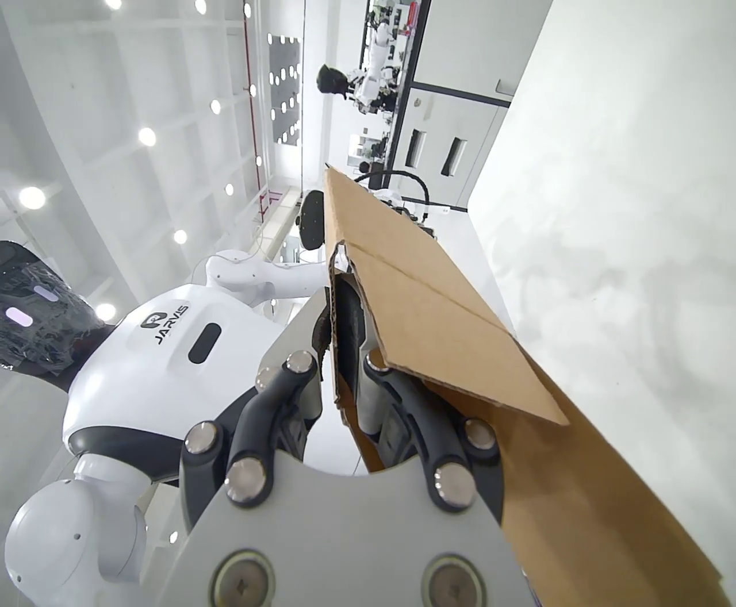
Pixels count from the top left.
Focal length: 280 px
Quick one: depth of point (141, 116)? [centimeters] Leave out the unit. Answer: 338
How much farther from the viewer is point (280, 158) than point (88, 281)? [centimeters] Leave out the unit. Answer: 320
Camera distance of point (261, 205)? [centimeters] Leave out the unit. Answer: 621
Estimate the distance from the camera to point (113, 135). [centimeters] Leave out the unit. Answer: 308
How far does point (300, 108) lie from the point of view of this shot? [centimeters] Leave out the unit. Answer: 559
what is distance of point (345, 148) to the camera
[centimeters] Leave out the unit. Answer: 566
how far is point (113, 135) from point (261, 205) in real life
[centimeters] Leave out the unit. Answer: 320
How distant is point (141, 116) from point (88, 281)? [centimeters] Leave out the unit. Answer: 217
